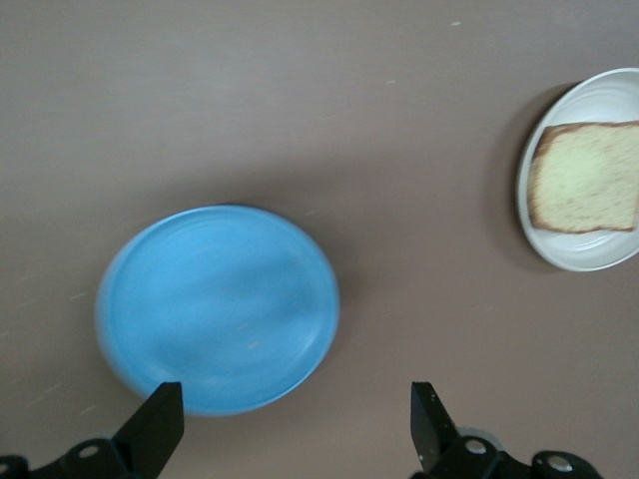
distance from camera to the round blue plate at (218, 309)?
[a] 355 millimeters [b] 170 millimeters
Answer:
a
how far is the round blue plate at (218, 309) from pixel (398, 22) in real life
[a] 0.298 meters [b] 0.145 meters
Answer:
a
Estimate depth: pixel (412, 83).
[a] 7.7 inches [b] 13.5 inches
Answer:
b
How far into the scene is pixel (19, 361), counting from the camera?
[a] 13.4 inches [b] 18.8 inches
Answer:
a
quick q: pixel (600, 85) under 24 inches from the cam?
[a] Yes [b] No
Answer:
a
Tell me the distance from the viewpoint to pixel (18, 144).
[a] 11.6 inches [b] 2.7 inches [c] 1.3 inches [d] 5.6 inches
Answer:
a
